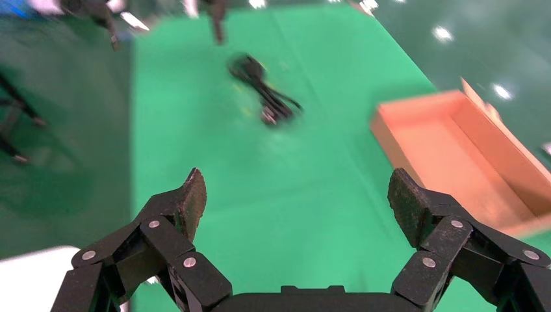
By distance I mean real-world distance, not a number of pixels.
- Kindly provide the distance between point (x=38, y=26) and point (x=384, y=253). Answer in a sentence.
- The distance of point (x=38, y=26) from point (x=384, y=253) is about 251.4 cm.
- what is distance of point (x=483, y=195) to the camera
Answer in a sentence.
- Seen from the camera, point (x=483, y=195) lies at a depth of 44.4 cm.
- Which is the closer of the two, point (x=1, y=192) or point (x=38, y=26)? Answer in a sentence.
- When point (x=1, y=192) and point (x=38, y=26) are compared by distance to the camera, the closer is point (x=1, y=192).
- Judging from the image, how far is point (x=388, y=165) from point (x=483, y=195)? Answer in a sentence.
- From point (x=388, y=165) to point (x=483, y=195) it is 15.3 cm.
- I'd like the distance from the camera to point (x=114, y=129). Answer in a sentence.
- Along the camera's viewing axis, point (x=114, y=129) is 150.2 cm out.
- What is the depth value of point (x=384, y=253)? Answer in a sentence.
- The camera's distance to point (x=384, y=253) comes out to 37.8 cm.
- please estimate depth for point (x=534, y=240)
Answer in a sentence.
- Point (x=534, y=240) appears at a camera distance of 40.7 cm.
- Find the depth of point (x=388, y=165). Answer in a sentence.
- The depth of point (x=388, y=165) is 46.6 cm.
